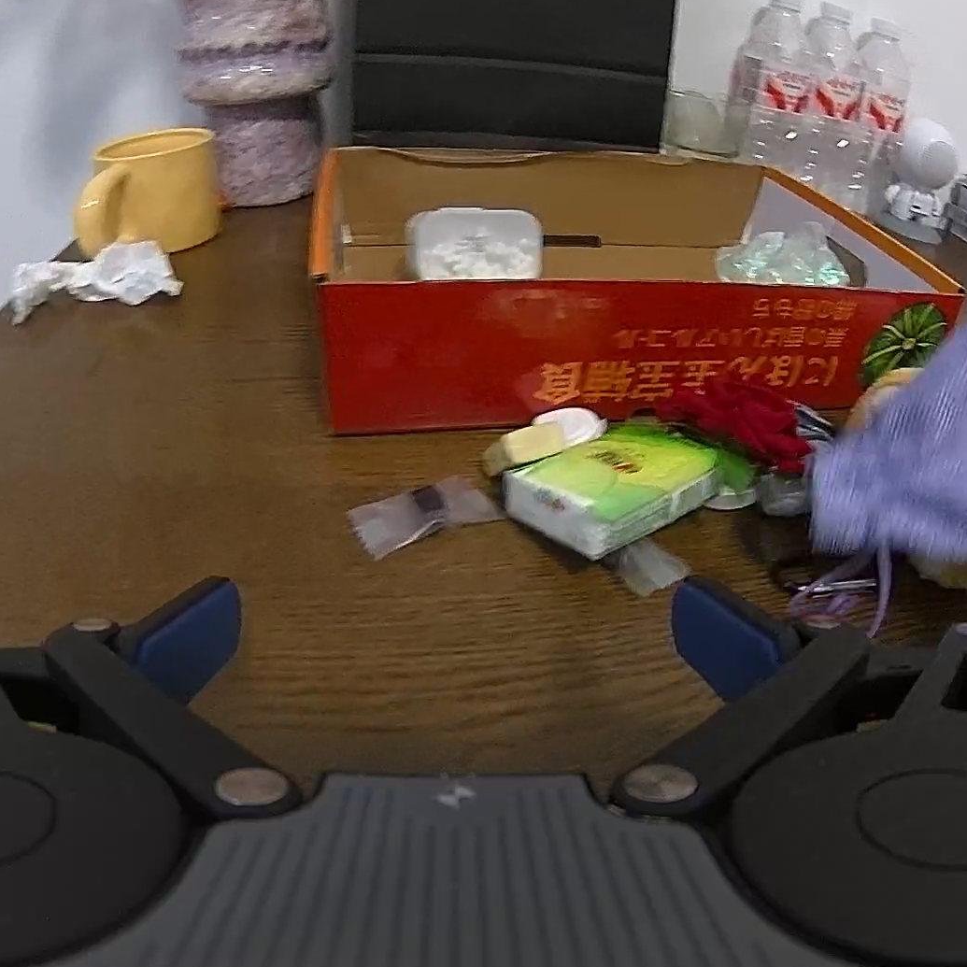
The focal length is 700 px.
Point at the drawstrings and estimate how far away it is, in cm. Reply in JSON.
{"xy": [860, 590], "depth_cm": 22.3}
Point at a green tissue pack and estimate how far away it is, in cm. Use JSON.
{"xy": [612, 491], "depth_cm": 22.6}
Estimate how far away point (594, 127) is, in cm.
52.8
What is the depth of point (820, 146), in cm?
60.3
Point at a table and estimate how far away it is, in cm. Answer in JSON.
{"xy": [89, 515], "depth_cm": 24.6}
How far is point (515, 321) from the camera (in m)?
0.269
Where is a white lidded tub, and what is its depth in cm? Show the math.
Position in the image: (476, 244)
Edges: (406, 245), (543, 242)
Span in pixels = √((543 - 406)² + (245 - 242)²) = 137 px
Real span ≈ 7.0 cm
Distance from the camera = focal length × real span / span in pixels = 700 × 7.0 / 137 = 35.8 cm
